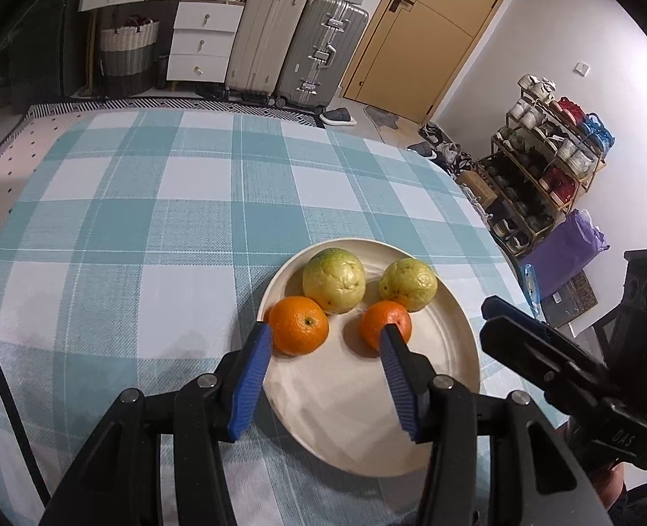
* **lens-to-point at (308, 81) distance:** 1.28m
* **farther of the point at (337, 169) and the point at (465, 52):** the point at (465, 52)
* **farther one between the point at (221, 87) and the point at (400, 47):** the point at (400, 47)
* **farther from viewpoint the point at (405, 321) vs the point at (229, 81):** the point at (229, 81)
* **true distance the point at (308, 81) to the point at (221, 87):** 0.49m
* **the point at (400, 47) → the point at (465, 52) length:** 0.65m
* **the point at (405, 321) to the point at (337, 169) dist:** 0.23m
